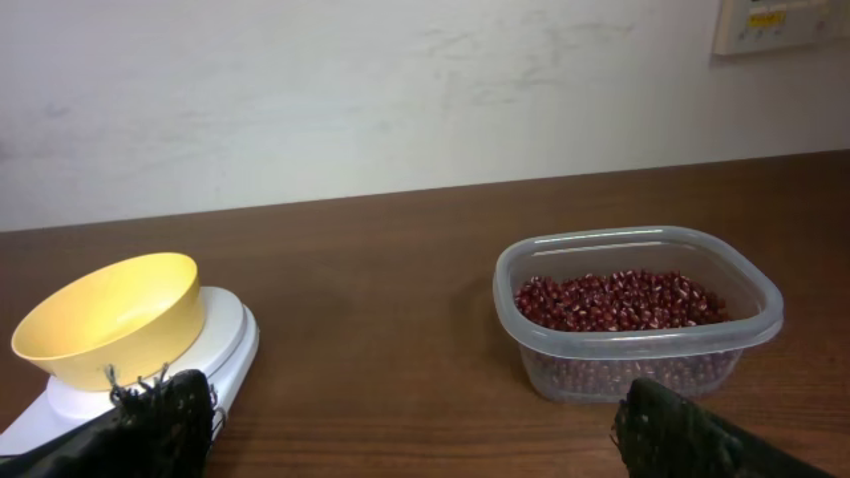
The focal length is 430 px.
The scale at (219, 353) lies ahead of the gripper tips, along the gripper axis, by 0.181 metres.
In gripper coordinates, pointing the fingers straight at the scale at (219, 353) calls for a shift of 0.151 metres to the left and 0.139 metres down.
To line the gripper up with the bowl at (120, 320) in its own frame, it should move 0.250 metres to the left and 0.137 metres down.
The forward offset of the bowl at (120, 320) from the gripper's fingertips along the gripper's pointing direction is 0.219 metres.
